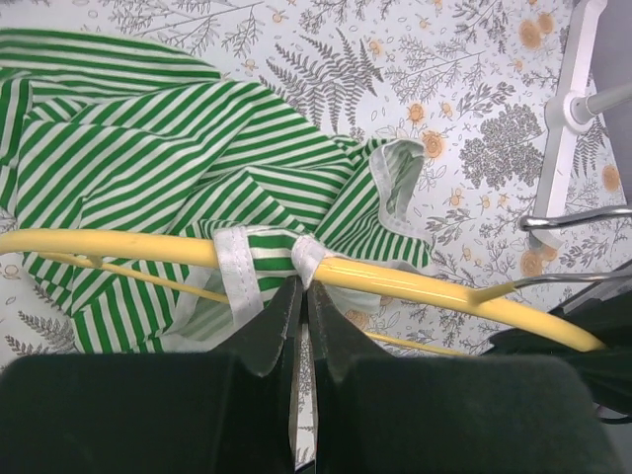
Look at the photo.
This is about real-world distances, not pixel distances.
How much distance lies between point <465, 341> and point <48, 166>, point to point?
Just about 421 mm.

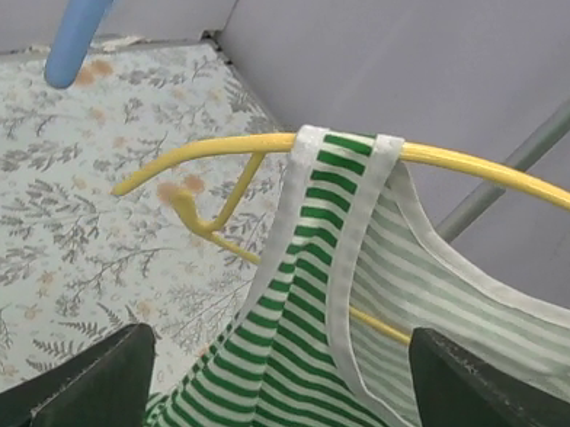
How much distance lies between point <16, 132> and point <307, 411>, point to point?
Just about 486 mm.

